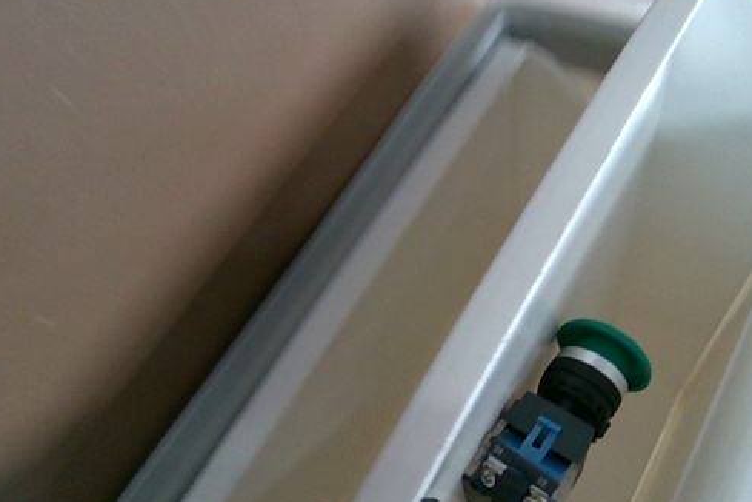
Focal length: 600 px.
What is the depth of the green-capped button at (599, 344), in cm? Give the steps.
True size ≈ 3.7 cm
Opposite edges: (564, 323), (651, 376)
Size in the image = √((651 - 564)² + (376 - 323)²) = 102 px
Depth = focal length × true size / size in the image = 600 × 3.7 / 102 = 21.8 cm
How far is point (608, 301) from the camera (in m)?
0.30
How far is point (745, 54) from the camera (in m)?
0.20
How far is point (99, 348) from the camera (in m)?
0.15
